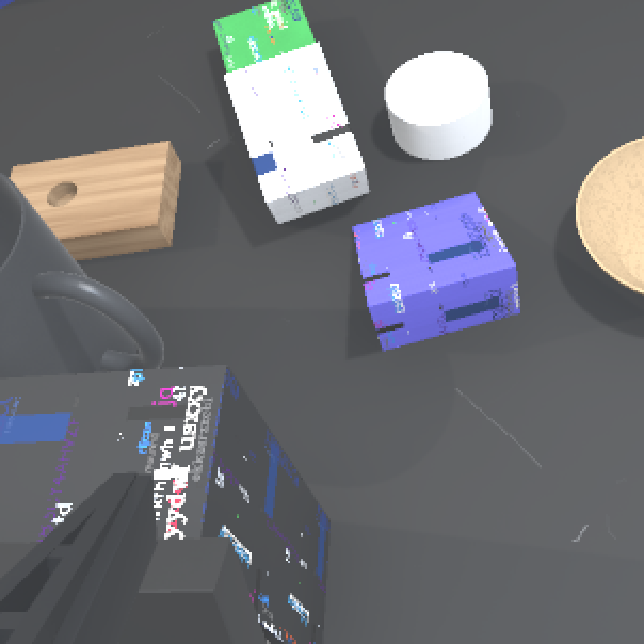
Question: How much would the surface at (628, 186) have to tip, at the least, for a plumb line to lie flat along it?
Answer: 42°.

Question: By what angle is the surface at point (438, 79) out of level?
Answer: 0°.

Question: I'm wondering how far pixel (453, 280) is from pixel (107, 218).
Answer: 7.6 inches.

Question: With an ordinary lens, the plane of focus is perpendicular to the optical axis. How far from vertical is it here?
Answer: 55°.

